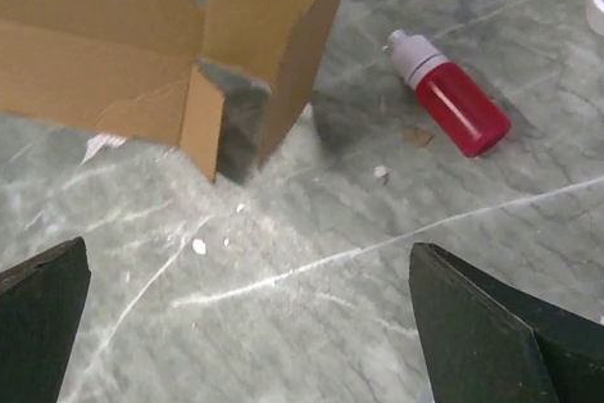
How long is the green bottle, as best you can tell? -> not in view
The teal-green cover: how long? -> not in this picture
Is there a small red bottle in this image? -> yes
